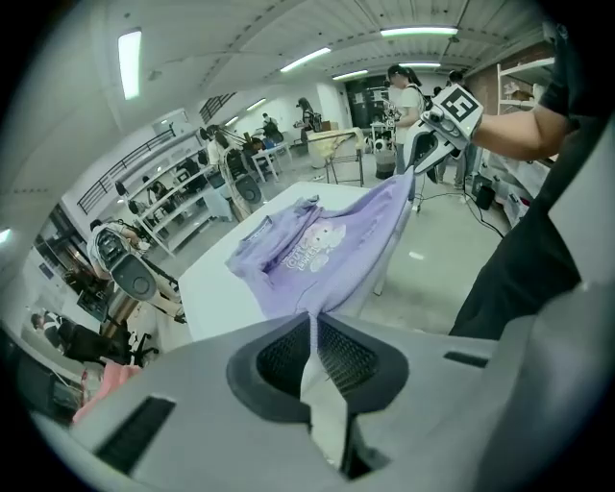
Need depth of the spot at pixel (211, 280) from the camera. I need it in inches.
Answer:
Approx. 16.9 in.
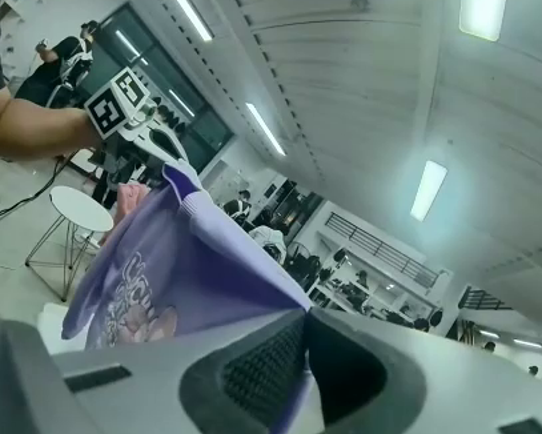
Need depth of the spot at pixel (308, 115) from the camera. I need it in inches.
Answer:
Approx. 100.4 in.
